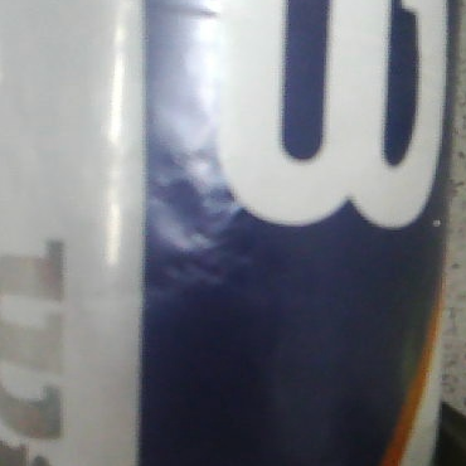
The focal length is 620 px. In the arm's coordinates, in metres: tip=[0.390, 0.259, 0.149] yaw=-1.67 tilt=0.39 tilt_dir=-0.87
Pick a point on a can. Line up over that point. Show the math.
Can: at (212, 160)
Where the gripper would land: (192, 442)
Error right in the picture: about -0.010 m, ignoring height (the point only appears right of the landing spot because of the viewpoint)
Error up in the picture: about 0.048 m
Picture right, in the arm's axes = (cos(yaw), sin(yaw)) = (cos(-1.67), sin(-1.67)) = (-0.099, -0.995)
Picture up, in the arm's axes = (-sin(yaw), cos(yaw)) = (0.995, -0.099)
Move = error right * picture right + error up * picture up = -0.010 * (-0.099, -0.995) + 0.048 * (0.995, -0.099) = (0.049, 0.005) m
Target = tip + move = (0.390, 0.259) + (0.049, 0.005) = (0.439, 0.264) m
Length of the move = sqrt(0.049^2 + 0.005^2) = 0.049 m
Lined up before the move (within 0.02 m)? 0.049 >= 0.02, so no
